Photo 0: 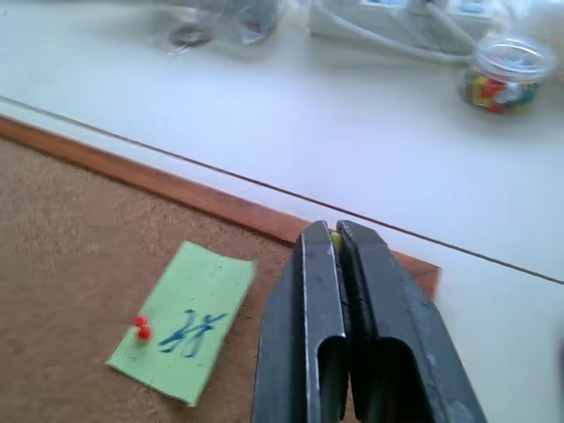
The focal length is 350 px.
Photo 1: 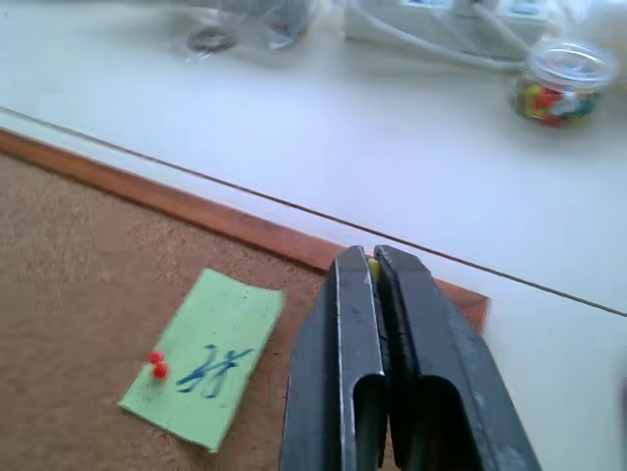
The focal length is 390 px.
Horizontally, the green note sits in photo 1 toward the left.
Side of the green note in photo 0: left.
